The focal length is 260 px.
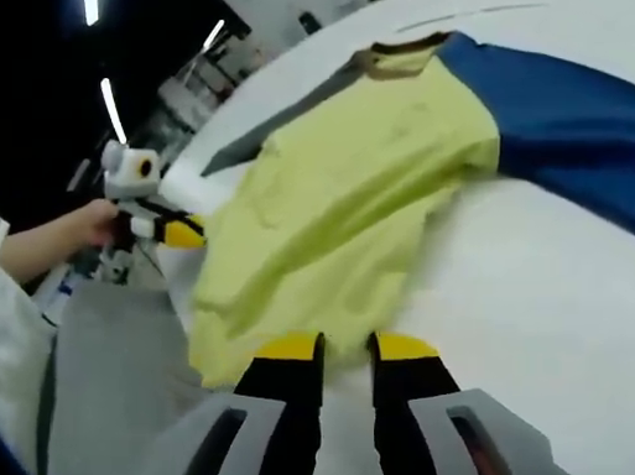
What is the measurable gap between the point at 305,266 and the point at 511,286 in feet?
0.389

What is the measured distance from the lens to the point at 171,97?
13.143ft

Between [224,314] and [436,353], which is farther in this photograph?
[224,314]

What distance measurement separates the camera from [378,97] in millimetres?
241

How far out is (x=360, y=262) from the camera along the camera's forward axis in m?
0.135

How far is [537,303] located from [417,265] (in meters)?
0.066

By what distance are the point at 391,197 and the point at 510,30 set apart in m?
0.273

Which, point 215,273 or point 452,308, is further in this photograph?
point 215,273

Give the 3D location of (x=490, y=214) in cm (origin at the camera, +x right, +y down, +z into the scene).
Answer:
(8.9, -1.1, 11.4)

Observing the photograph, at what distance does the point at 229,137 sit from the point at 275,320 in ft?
2.002

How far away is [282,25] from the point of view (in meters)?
2.303

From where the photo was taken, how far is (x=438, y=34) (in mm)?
207

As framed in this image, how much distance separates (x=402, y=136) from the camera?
0.177m

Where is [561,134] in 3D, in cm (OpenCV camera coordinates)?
(12.9, -5.3, 8.7)

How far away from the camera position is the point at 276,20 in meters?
2.263

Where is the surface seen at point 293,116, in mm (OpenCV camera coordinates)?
(-39, -183, 372)

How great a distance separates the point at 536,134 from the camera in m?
0.096

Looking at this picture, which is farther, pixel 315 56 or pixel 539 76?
pixel 315 56

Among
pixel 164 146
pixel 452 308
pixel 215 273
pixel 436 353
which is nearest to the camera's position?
pixel 436 353

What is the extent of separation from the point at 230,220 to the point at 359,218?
163 mm

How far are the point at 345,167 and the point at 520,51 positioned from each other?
19.6 centimetres

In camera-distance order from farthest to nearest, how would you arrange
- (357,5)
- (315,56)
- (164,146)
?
(164,146) > (357,5) > (315,56)

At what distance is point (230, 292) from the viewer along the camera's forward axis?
19.1 cm
